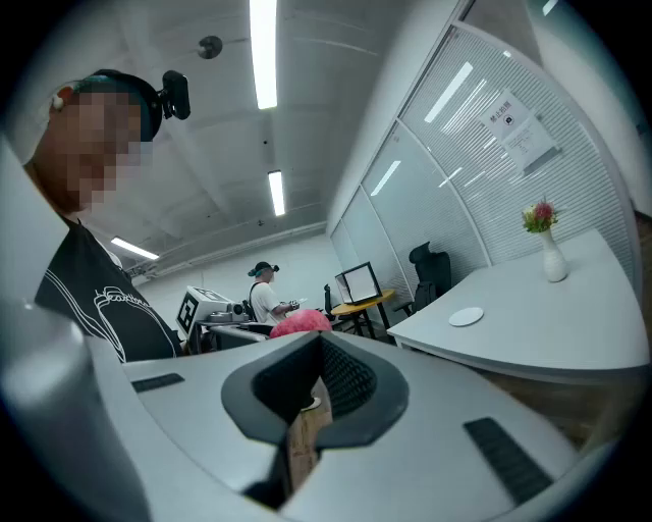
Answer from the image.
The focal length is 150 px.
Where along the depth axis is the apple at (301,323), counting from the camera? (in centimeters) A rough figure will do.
15
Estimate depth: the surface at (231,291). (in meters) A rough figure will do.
3.81
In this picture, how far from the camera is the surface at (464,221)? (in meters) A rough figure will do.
1.03
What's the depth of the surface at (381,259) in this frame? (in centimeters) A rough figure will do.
241
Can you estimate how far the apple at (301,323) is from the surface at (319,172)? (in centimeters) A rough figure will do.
396
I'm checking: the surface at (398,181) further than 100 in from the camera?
no
